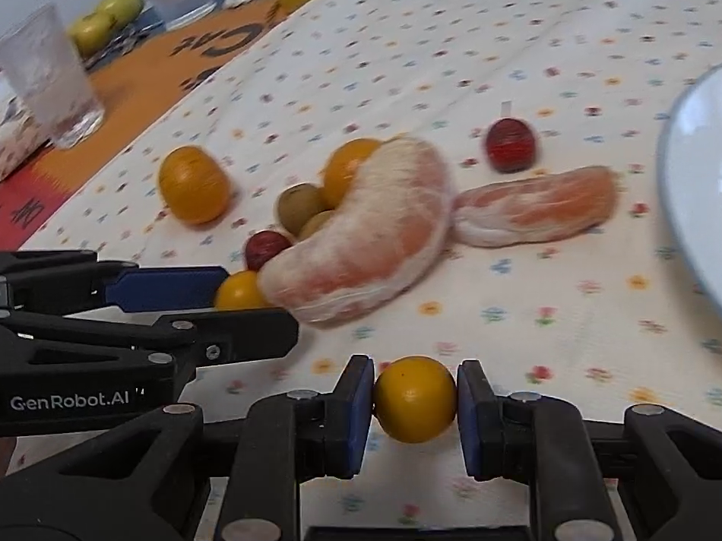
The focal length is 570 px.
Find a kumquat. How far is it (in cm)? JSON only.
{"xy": [415, 399], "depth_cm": 12.4}
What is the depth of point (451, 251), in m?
0.239
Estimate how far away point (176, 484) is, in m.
0.071
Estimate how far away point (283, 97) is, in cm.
38.2
